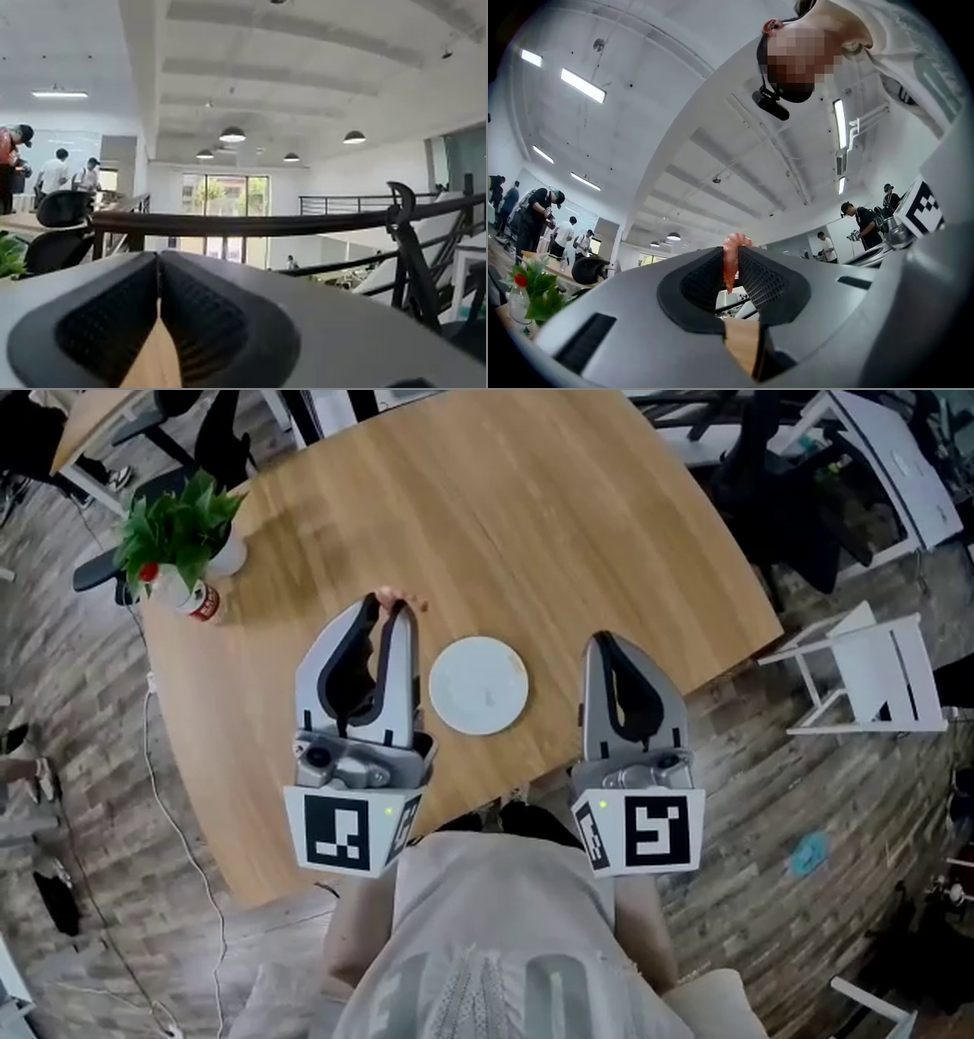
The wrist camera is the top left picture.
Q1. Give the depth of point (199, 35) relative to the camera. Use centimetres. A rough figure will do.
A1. The camera is 338 centimetres from point (199, 35).

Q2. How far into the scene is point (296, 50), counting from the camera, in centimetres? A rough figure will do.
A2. 414 centimetres.

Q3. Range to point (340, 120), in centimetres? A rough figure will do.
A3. That's 734 centimetres.

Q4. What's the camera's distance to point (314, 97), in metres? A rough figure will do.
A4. Its depth is about 6.17 metres.

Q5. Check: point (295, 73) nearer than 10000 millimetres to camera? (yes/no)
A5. yes

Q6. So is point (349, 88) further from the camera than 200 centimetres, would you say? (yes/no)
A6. yes

